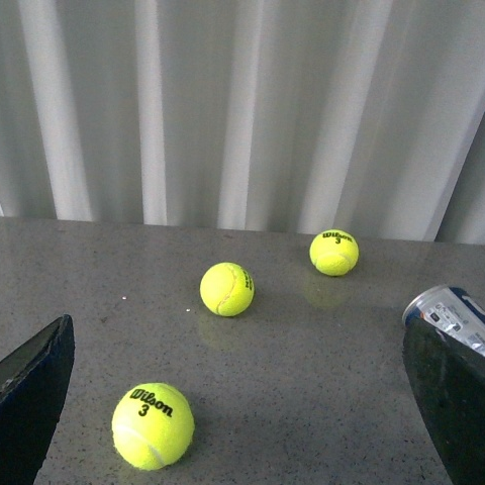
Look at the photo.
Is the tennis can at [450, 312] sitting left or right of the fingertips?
right
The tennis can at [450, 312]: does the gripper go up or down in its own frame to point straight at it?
down
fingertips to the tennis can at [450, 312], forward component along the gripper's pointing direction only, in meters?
0.197 m
